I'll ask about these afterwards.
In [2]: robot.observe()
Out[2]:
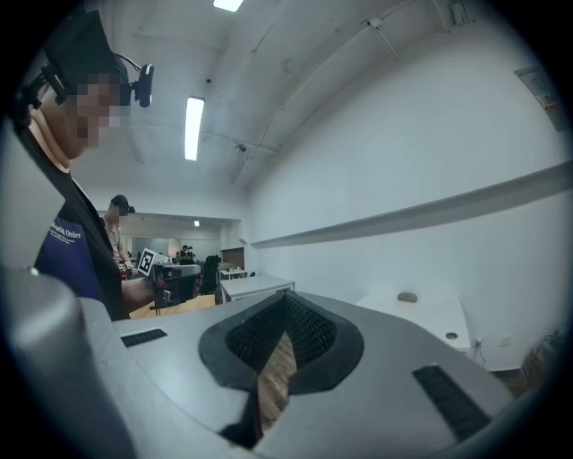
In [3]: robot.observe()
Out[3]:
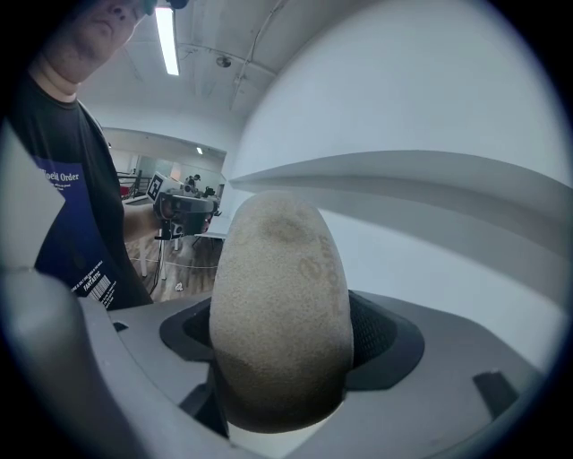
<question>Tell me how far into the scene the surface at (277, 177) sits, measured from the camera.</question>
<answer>1.0 m</answer>
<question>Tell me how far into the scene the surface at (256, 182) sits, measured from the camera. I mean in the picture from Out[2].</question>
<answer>3.4 m</answer>
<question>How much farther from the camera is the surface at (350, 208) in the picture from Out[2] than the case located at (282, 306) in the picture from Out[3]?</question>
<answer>1.2 m</answer>
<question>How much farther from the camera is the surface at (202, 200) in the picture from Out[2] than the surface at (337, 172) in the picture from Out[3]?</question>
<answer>2.7 m</answer>
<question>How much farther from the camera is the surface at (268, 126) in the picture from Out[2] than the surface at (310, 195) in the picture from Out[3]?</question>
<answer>1.1 m</answer>
